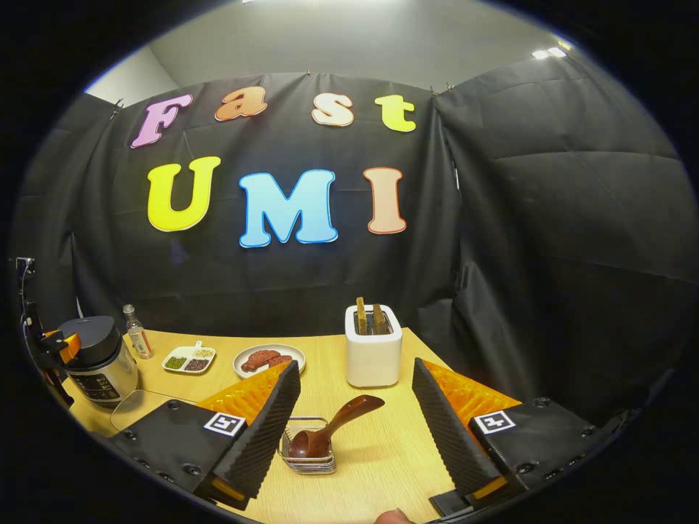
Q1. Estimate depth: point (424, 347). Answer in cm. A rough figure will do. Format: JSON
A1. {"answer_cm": 65}

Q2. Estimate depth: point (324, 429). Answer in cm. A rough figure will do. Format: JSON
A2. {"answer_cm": 23}

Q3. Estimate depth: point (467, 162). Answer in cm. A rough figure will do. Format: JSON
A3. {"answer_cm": 87}

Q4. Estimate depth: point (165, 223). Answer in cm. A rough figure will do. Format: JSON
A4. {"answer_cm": 69}

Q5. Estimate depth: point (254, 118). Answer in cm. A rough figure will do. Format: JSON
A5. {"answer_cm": 77}

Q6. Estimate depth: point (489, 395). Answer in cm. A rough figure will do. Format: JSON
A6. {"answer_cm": 8}

